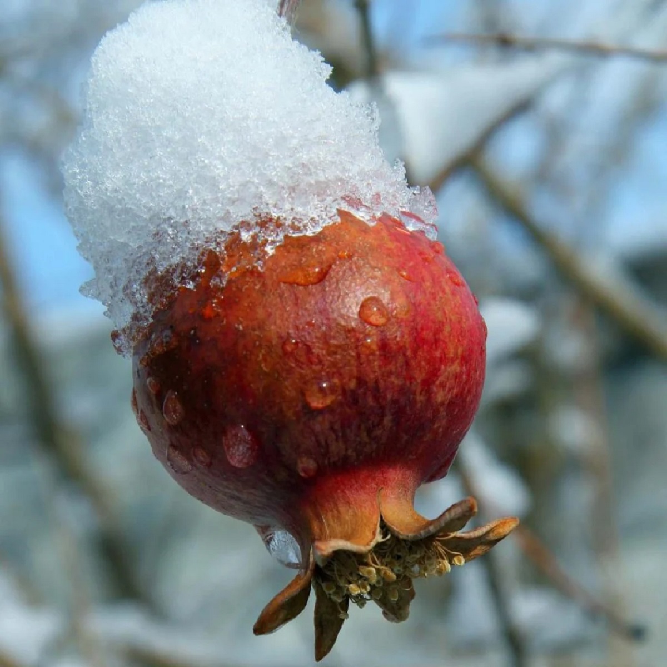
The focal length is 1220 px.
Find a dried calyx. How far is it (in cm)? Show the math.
Position in the image: (380, 570)
Opposite edges: (254, 627), (512, 517)
Span in pixels = √((512 - 254)² + (627 - 517)²) = 280 px
True span ≈ 5.1 cm
Distance = focal length · true span / span in pixels = 1220 · 5.1 / 280 = 22.2 cm
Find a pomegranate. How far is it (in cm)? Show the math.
Position in the image: (323, 404)
Opposite edges: (263, 220), (393, 617)
Span in pixels = √((393 - 263)² + (617 - 220)²) = 418 px
True span ≈ 7.4 cm
Distance = focal length · true span / span in pixels = 1220 · 7.4 / 418 = 21.6 cm
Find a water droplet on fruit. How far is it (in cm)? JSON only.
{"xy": [305, 274], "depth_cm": 21.4}
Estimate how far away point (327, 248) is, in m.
0.217
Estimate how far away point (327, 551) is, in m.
0.212
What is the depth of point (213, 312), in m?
0.213
